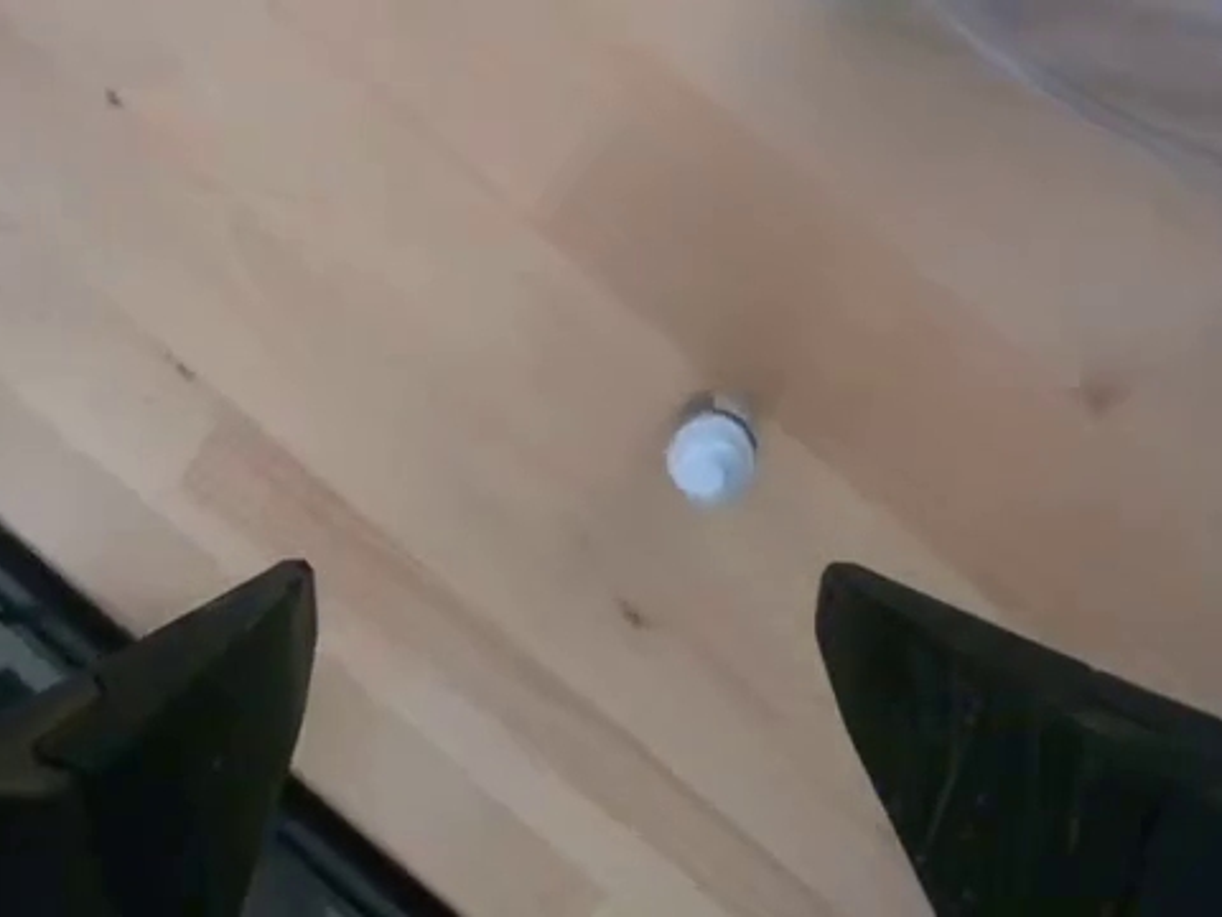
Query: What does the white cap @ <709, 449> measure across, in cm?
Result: around 1.7 cm
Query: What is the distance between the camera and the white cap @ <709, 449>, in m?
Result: around 0.163 m
